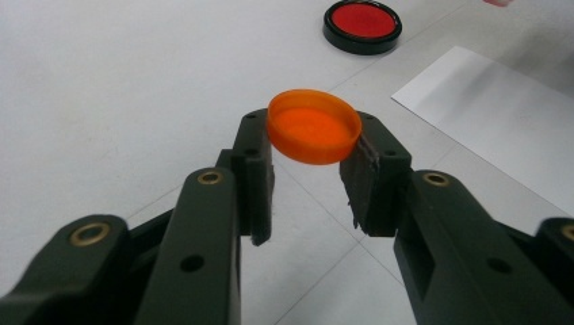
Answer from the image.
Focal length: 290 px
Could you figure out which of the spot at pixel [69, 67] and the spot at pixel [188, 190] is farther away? the spot at pixel [69, 67]
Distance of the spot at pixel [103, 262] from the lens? 0.054m
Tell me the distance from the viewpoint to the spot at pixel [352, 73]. 0.237m
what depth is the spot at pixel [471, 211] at 0.068m
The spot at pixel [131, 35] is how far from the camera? 0.253m
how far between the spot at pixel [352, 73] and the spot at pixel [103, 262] 0.221m
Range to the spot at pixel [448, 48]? 0.262m
